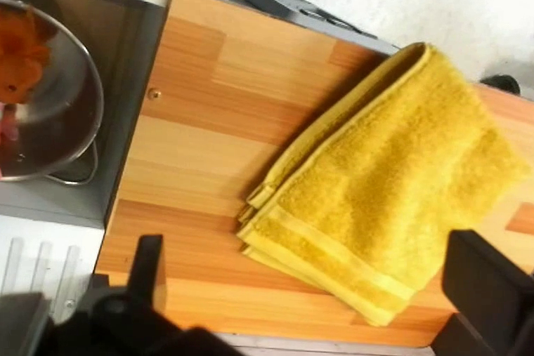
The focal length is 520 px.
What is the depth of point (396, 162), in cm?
35.1
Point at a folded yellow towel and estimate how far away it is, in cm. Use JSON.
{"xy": [378, 180], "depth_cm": 35.6}
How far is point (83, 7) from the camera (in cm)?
34.7
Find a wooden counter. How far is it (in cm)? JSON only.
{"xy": [202, 146], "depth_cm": 32.8}
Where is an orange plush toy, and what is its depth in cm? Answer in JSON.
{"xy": [9, 62], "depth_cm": 33.2}
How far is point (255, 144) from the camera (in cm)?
33.7
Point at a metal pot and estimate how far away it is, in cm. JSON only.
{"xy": [95, 83], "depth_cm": 33.1}
